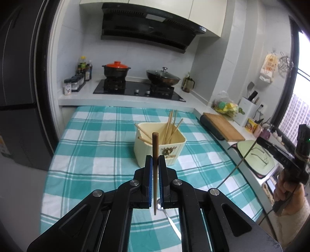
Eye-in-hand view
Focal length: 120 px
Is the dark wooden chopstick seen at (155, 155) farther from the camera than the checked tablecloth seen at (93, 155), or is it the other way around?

checked tablecloth

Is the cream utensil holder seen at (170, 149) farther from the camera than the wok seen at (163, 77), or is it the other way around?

wok

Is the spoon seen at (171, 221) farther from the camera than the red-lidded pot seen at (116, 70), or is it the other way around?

red-lidded pot

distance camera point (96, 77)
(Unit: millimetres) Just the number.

1105

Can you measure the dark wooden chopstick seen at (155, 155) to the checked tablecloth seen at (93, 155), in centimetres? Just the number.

38.7

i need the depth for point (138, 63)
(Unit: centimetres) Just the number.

114.7

